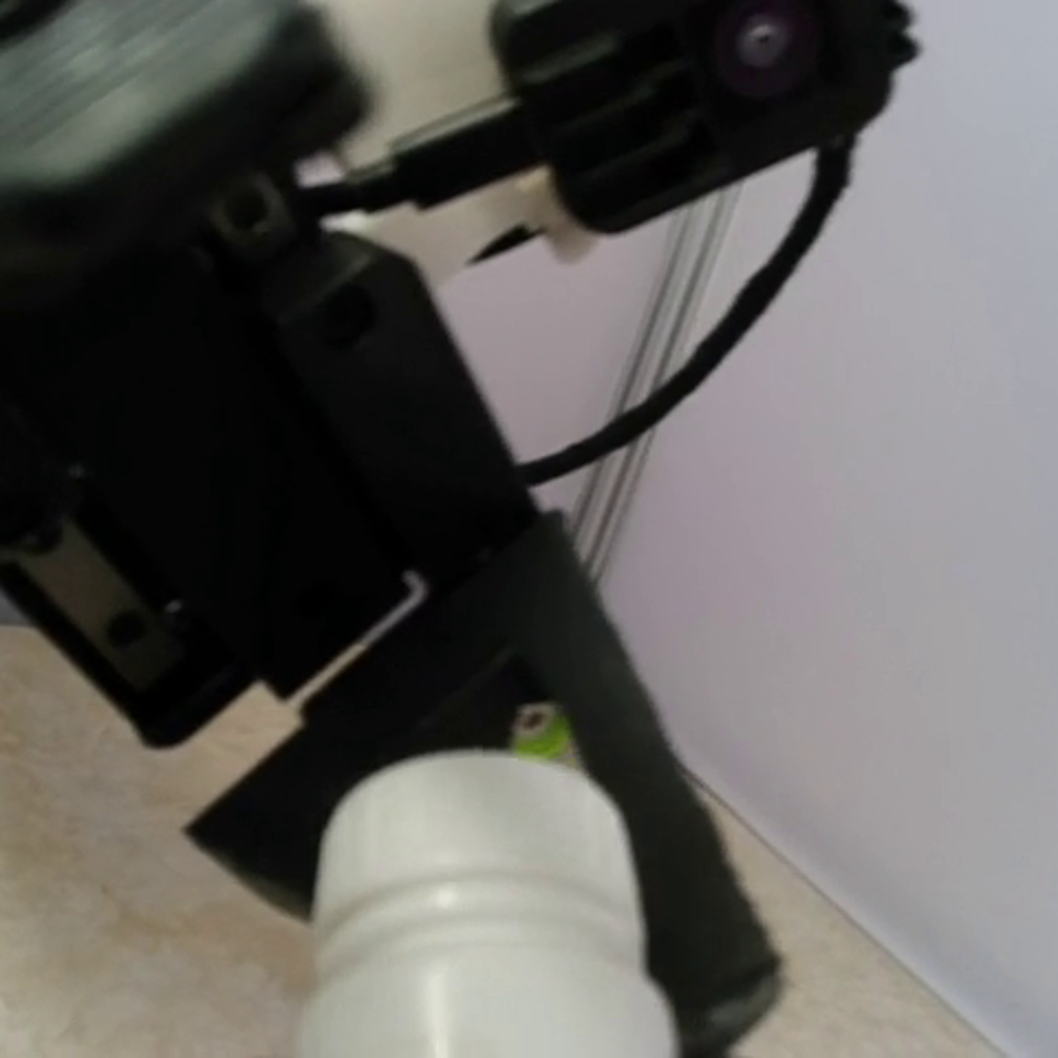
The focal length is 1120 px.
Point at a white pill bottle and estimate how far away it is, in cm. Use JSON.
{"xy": [479, 926], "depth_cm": 8.4}
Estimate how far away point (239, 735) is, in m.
0.672
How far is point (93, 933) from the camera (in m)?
0.469
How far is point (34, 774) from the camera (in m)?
0.564
